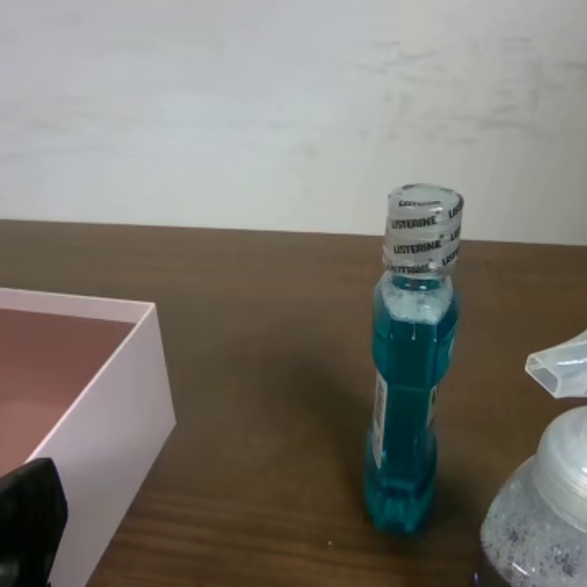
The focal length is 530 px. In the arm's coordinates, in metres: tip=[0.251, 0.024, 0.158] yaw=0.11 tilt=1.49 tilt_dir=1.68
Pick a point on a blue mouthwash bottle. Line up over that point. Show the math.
Blue mouthwash bottle: at (412, 407)
Spot straight below the gripper: below the picture
Gap right in the picture ≈ 0.043 m
Gap up in the picture ≈ 0.116 m
Picture right, in the arm's axes = (cos(yaw), sin(yaw)) = (cos(0.11), sin(0.11)) = (0.994, 0.110)
Picture up, in the arm's axes = (-sin(yaw), cos(yaw)) = (-0.110, 0.994)
Move = gap right · picture right + gap up · picture up = 0.043 · (0.994, 0.110) + 0.116 · (-0.110, 0.994) = (0.030, 0.120) m
New position = tip + move = (0.251, 0.024) + (0.030, 0.120) = (0.281, 0.144) m
Length of the move = √(0.030² + 0.120²) = 0.124 m
Already lined up (within 0.02 m)? 0.124 ≥ 0.02, so no
